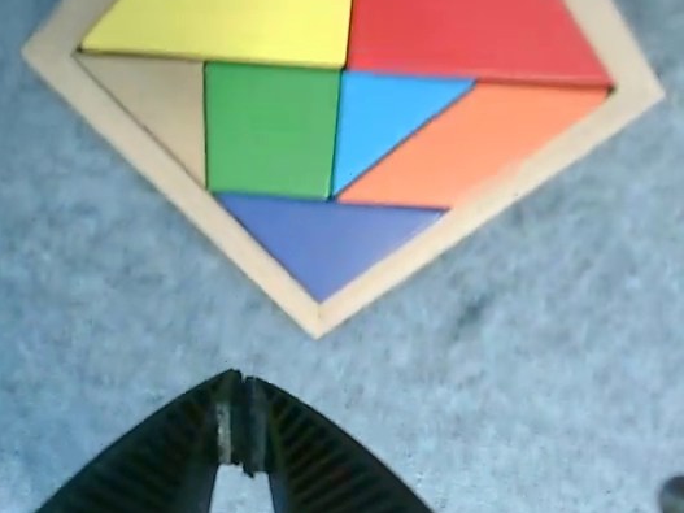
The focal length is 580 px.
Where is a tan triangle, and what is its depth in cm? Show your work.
Pixel: (155, 91)
Opposite edges: (139, 122), (199, 63)
Size in pixels = √((199 − 139)² + (122 − 63)²) = 84 px
Real size ≈ 2.4 cm
Depth = focal length × real size ÷ size in pixels = 580 × 2.4 ÷ 84 = 16.6 cm
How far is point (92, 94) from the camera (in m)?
0.160
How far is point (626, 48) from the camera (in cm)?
14.7
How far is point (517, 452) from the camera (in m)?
0.225
